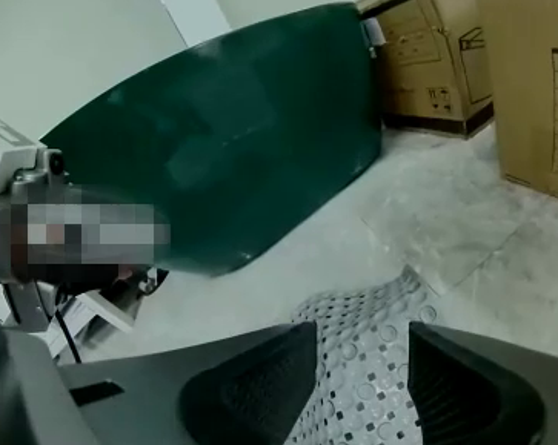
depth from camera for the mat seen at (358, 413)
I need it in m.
Depth: 0.222 meters.
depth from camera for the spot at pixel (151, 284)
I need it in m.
Depth: 1.110 meters.
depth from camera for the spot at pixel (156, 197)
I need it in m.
Depth: 0.542 meters.
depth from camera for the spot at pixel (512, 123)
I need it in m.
Depth: 0.270 meters.
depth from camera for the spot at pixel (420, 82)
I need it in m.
Depth: 0.580 meters.
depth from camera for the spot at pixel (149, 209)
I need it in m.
Depth: 0.550 meters.
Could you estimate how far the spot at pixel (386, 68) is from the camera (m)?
Around 0.680 meters.
